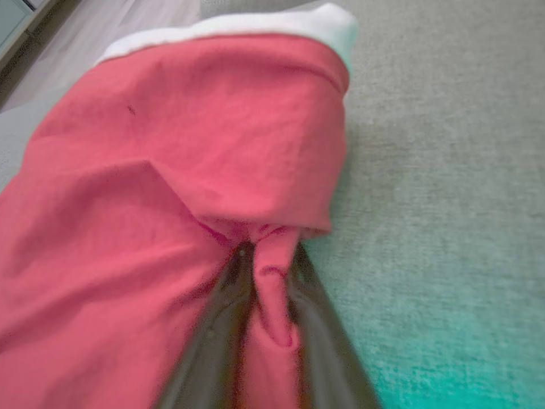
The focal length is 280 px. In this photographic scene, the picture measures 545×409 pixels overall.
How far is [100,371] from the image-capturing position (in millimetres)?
67

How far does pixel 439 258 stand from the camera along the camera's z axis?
0.288 feet

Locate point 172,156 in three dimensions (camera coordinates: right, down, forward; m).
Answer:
(-0.033, -0.016, 0.093)

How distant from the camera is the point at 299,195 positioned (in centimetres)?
8.1

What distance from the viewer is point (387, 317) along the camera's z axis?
0.09m

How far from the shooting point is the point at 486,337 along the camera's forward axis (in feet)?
0.24

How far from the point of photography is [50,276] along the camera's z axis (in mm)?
85

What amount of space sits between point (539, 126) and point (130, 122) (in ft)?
0.47

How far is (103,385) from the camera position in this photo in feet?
0.22

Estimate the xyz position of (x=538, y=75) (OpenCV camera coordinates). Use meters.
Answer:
(0.101, -0.049, 0.108)

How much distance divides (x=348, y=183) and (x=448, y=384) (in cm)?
7.2

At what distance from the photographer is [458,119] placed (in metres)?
0.11

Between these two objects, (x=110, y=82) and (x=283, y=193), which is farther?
(x=110, y=82)

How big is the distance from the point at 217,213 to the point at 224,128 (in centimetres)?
2.9

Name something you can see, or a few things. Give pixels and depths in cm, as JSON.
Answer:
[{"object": "garment", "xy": [157, 171], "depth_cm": 8.8}]

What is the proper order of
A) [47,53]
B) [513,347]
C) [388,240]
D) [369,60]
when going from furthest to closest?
1. [47,53]
2. [369,60]
3. [388,240]
4. [513,347]

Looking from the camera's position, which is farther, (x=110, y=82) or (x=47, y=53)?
(x=47, y=53)

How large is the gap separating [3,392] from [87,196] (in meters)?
0.06
